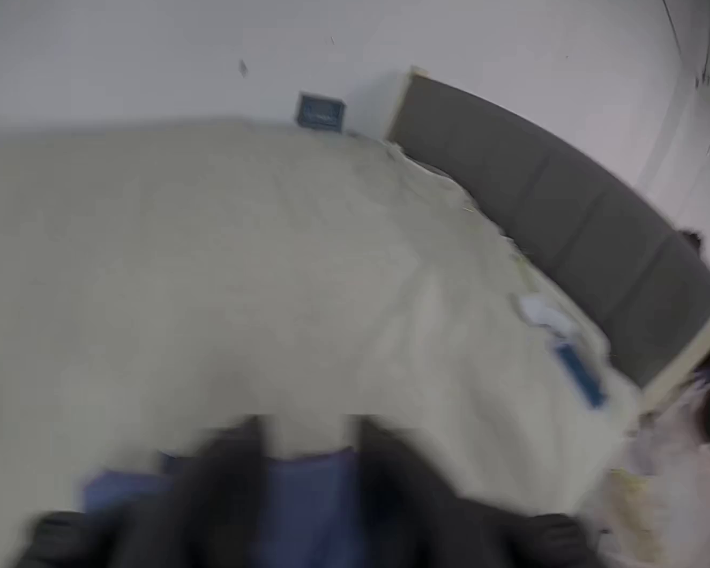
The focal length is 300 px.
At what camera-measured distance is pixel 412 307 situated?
0.437m

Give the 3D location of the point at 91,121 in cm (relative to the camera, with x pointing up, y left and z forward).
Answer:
(50.8, 77.9, 59.1)

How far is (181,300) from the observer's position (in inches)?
12.07

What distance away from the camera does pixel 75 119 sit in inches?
23.46

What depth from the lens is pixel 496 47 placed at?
1033mm

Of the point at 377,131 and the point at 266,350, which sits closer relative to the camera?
the point at 266,350

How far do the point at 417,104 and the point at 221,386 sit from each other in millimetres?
1062

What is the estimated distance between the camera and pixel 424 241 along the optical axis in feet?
1.919

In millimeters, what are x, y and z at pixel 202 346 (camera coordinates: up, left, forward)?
(-65, 155, 280)

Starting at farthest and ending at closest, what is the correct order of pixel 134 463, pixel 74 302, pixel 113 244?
1. pixel 113 244
2. pixel 74 302
3. pixel 134 463

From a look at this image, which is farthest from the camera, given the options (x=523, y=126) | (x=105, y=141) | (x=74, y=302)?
(x=523, y=126)

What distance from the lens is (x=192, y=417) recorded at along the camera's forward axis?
228 mm

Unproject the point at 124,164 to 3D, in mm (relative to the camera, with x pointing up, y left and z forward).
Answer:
(246, 451, 455)

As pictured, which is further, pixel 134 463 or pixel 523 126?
pixel 523 126

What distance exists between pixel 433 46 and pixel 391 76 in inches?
9.36

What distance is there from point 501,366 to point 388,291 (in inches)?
8.16

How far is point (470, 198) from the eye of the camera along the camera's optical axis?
779 mm

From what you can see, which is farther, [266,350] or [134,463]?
[266,350]

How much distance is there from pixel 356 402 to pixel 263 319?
0.458 feet

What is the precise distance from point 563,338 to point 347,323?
43.8cm

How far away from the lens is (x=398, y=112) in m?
1.030

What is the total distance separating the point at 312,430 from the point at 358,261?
0.274 m

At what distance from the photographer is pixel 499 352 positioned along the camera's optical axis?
0.435 meters
